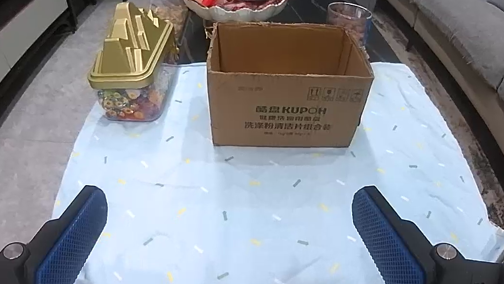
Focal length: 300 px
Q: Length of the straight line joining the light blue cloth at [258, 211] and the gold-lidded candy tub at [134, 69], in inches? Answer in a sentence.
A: Measured point to point, the light blue cloth at [258, 211] and the gold-lidded candy tub at [134, 69] are 11.6 in apart.
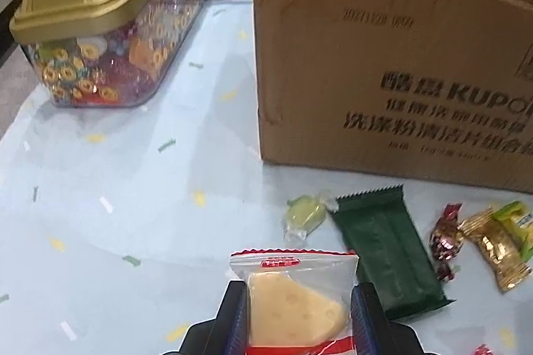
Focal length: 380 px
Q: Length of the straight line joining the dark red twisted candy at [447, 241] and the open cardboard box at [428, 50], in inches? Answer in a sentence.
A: Measured point to point, the dark red twisted candy at [447, 241] and the open cardboard box at [428, 50] are 4.6 in apart.
